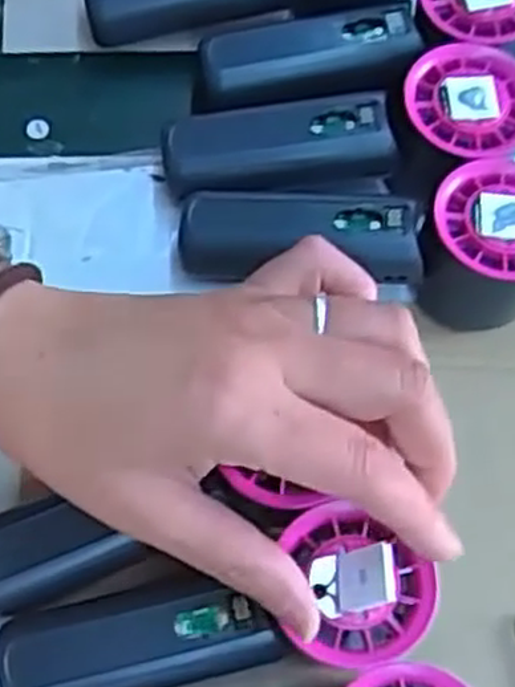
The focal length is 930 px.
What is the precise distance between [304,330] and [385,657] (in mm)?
117

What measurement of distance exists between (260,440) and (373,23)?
256 mm

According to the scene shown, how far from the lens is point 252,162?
413 mm

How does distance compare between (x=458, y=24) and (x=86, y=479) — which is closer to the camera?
(x=86, y=479)

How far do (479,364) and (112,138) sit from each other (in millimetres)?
200

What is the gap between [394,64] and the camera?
43.1 centimetres

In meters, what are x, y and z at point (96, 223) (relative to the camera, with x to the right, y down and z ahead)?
(-0.076, -0.056, 0.437)

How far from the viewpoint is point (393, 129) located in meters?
0.411

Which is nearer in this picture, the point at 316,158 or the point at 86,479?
the point at 86,479

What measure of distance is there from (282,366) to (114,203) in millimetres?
193

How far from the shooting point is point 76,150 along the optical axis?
44.3cm

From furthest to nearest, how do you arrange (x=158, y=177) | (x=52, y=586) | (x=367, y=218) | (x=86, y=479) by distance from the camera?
1. (x=158, y=177)
2. (x=367, y=218)
3. (x=52, y=586)
4. (x=86, y=479)

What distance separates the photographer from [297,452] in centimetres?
26.7

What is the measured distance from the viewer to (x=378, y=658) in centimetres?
31.5

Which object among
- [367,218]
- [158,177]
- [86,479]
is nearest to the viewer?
[86,479]

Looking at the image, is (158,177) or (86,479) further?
(158,177)

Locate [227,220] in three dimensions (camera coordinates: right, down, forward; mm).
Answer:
(-13, -52, 402)

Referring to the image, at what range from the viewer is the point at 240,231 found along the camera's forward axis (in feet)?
1.309

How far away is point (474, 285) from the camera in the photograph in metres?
0.410

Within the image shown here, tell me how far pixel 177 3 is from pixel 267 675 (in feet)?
1.008

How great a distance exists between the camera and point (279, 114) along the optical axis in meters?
0.416

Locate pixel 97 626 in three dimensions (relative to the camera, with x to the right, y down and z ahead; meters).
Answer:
(-0.057, 0.101, 0.325)
